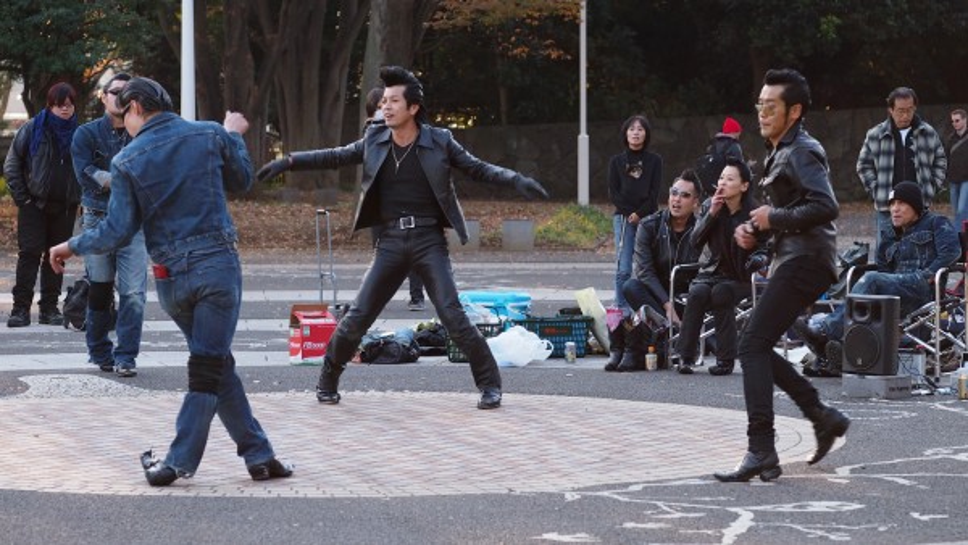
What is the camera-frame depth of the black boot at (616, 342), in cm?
1404.7
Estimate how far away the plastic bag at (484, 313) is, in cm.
1451.6
